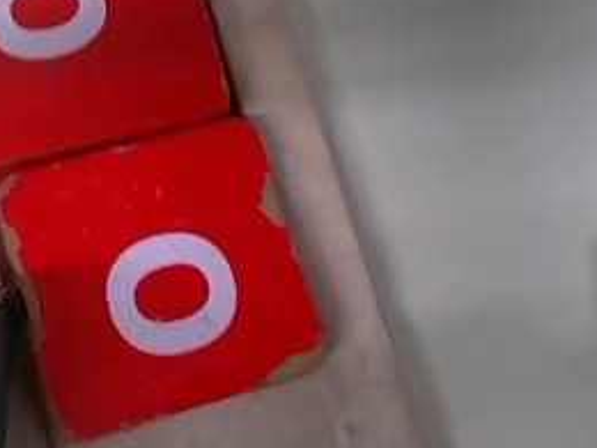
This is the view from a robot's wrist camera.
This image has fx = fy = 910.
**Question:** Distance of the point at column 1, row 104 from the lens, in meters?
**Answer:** 0.108 meters

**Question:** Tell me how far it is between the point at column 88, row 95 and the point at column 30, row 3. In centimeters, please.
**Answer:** 1.5 centimeters

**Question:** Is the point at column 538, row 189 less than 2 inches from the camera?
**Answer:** no

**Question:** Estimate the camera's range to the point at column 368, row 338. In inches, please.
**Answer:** 4.6 inches

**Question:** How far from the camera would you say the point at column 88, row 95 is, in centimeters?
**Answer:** 10.9 centimeters

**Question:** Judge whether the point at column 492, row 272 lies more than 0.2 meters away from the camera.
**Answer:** no

